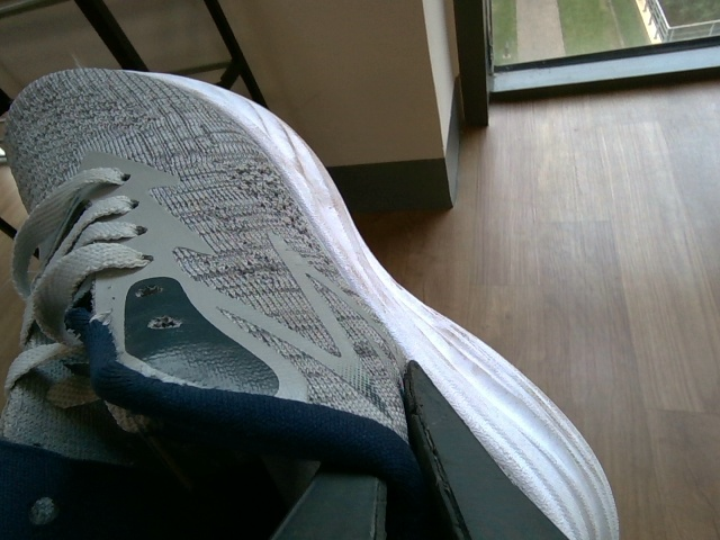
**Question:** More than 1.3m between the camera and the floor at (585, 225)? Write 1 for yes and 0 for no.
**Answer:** 0

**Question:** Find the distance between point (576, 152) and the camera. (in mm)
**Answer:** 831

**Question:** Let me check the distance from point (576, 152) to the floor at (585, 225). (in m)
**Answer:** 0.185

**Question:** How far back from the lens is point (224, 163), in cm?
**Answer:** 12.9

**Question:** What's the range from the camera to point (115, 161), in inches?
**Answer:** 5.2

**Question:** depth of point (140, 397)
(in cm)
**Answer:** 6.2

